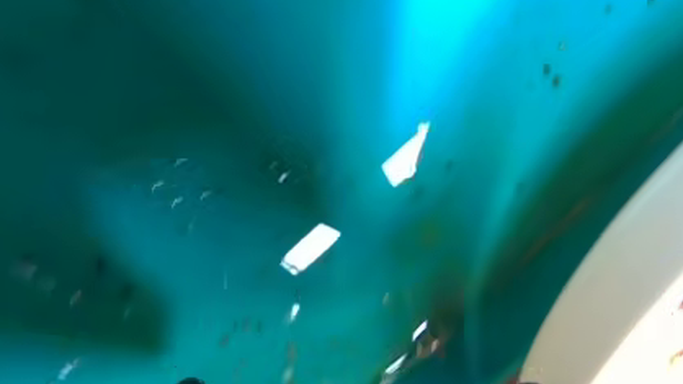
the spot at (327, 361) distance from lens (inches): 5
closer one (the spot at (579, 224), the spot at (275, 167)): spot at (275, 167)
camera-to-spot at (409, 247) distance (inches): 4
